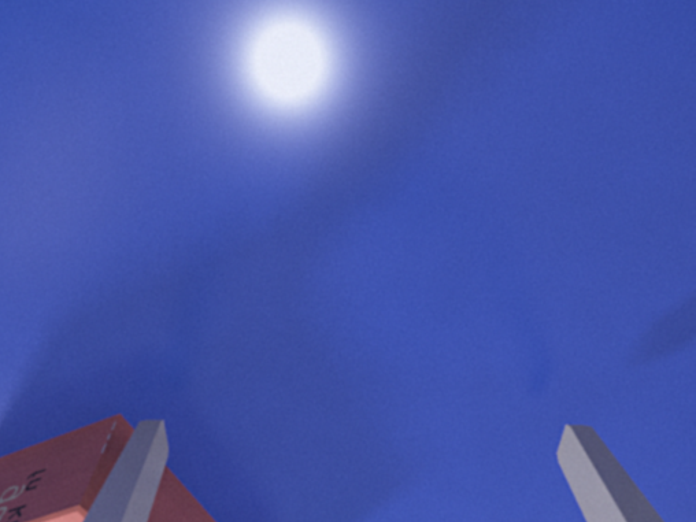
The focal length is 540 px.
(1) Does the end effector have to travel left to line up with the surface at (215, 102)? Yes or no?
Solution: yes
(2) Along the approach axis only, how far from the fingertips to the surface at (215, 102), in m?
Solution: ~0.007 m
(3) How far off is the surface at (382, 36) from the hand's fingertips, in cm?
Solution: ~8.5 cm
